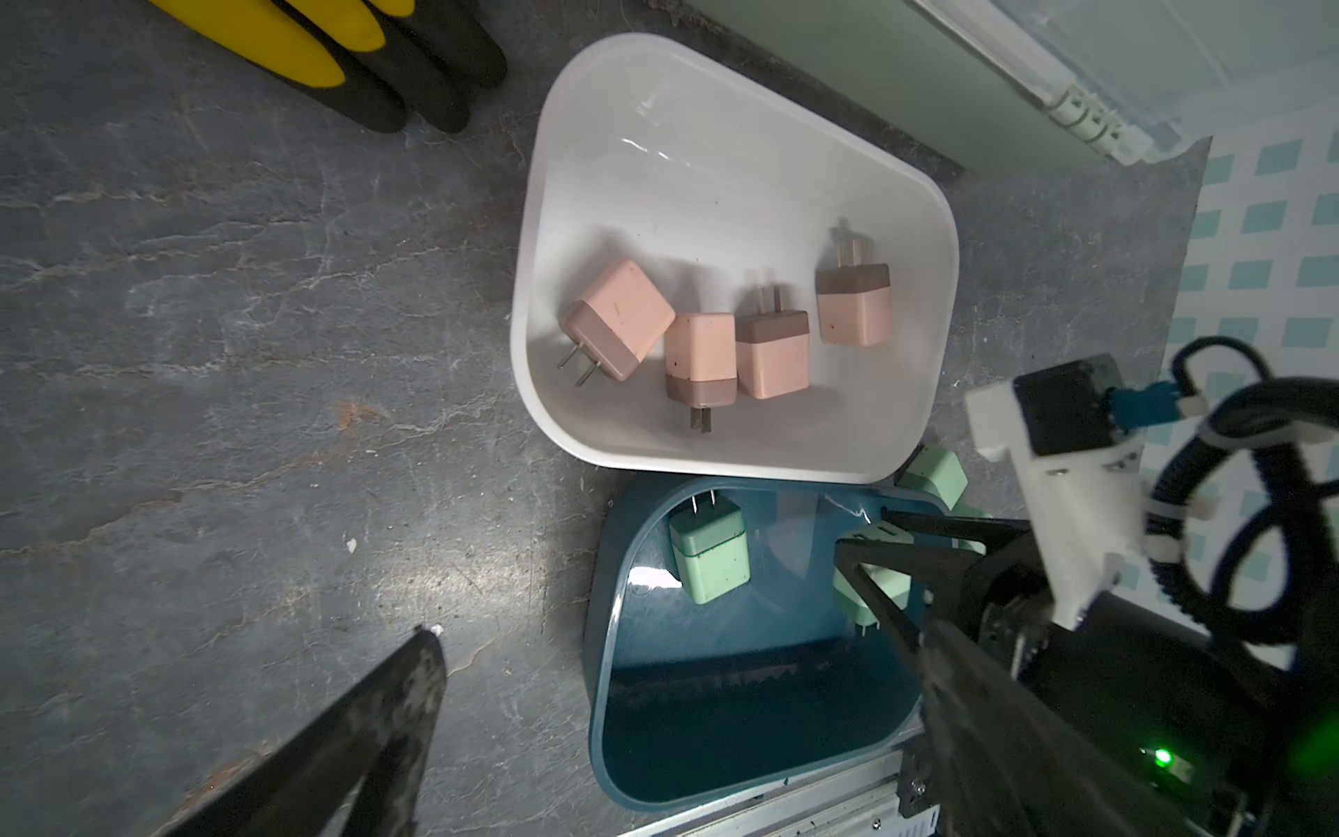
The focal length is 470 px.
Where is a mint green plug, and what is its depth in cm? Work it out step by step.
Position in the image: (708, 542)
Edge pixels: (674, 555), (746, 540)
Apparent size = √((746 - 674)² + (555 - 540)²) = 74 px
Physical size ≈ 4.4 cm
Depth = focal length · physical size / apparent size = 470 · 4.4 / 74 = 27.9 cm
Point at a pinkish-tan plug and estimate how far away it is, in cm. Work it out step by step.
Position in the image: (699, 338)
Edge pixels: (666, 373), (735, 372)
Apparent size = √((735 - 666)² + (373 - 372)²) = 69 px
Physical size ≈ 3.9 cm
Depth = focal length · physical size / apparent size = 470 · 3.9 / 69 = 26.6 cm
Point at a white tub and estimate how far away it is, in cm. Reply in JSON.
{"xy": [685, 172], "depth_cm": 26.0}
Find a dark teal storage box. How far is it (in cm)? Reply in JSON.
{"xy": [741, 690], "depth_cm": 31.6}
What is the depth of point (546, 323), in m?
0.241
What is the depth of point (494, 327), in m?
0.233
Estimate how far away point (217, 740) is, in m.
0.208
